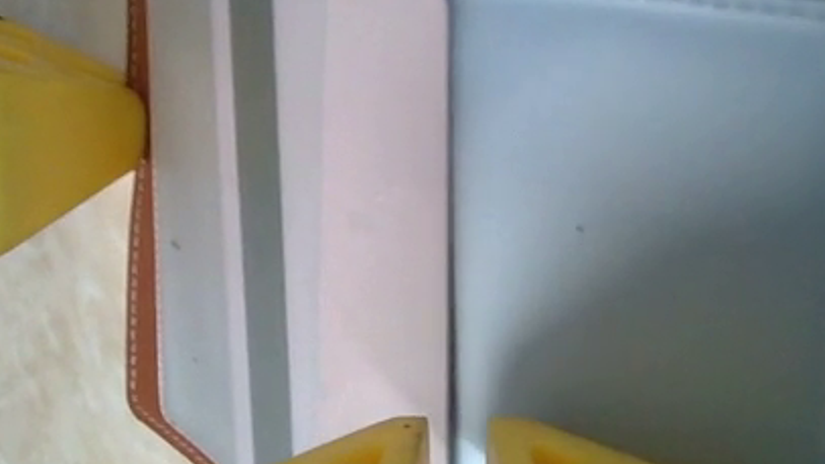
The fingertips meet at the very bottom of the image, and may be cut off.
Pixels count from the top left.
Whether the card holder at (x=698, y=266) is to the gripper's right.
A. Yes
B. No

A. Yes

